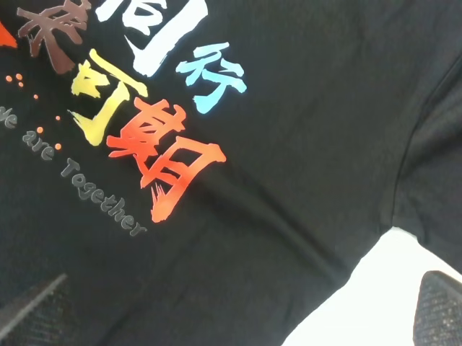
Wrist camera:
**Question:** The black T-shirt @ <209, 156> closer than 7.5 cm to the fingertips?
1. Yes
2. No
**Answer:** 2.

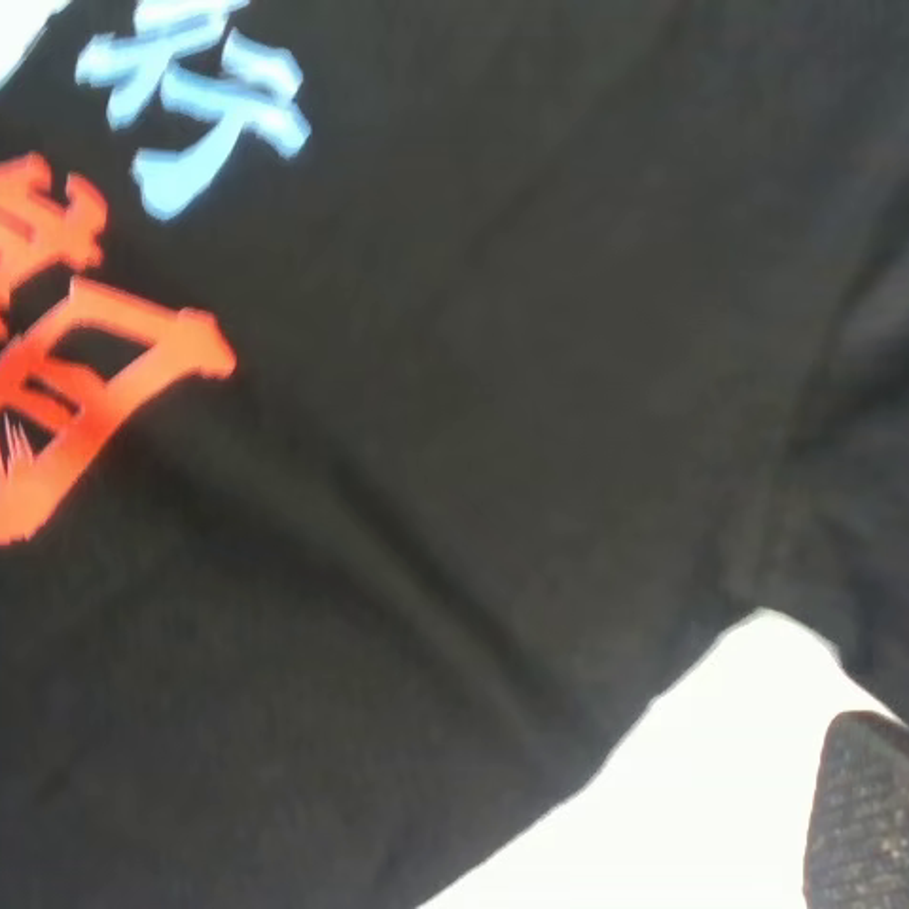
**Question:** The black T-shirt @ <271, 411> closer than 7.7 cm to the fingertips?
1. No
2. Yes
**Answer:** 1.

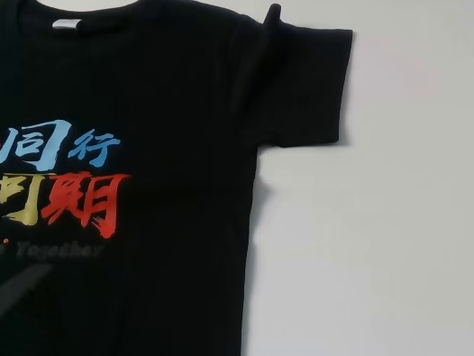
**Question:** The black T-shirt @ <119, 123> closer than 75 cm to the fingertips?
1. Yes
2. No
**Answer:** 1.

